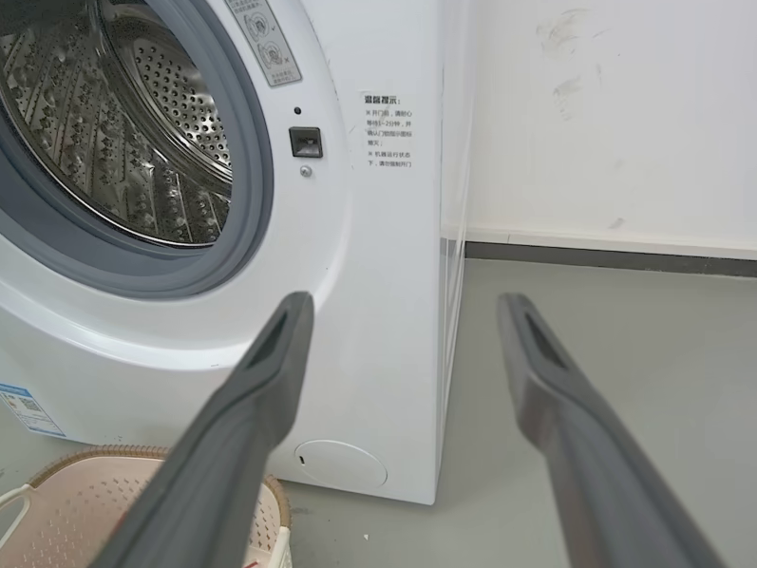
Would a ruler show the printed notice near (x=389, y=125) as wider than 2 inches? No
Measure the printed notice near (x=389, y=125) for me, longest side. The true length of the printed notice near (x=389, y=125), not its pixel size, is 1.8 inches.
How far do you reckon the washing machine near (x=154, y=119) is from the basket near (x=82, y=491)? Straight-line distance, the washing machine near (x=154, y=119) to the basket near (x=82, y=491): 22.4 inches.
